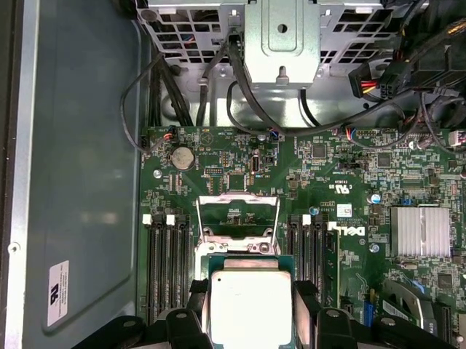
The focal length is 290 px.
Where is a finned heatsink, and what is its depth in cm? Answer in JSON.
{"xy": [420, 231], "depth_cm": 24.1}
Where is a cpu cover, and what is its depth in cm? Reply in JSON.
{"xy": [238, 246], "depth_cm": 25.1}
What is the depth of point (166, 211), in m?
0.261
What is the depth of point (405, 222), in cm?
24.5
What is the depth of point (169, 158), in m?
0.260
